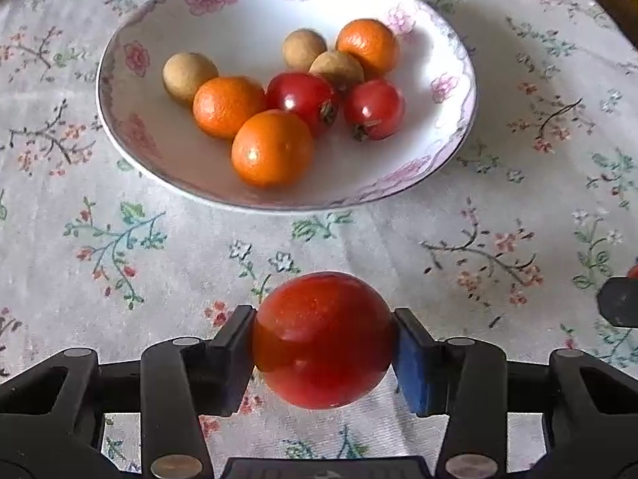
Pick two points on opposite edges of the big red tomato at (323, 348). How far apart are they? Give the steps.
Physical size ≈ 3.7 cm
Edge pixels: (317, 273), (328, 409)
Size in the image = √((328 − 317)² + (409 − 273)²) = 136 px
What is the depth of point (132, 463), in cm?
15.1
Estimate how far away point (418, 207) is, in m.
0.227
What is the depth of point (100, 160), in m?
0.224
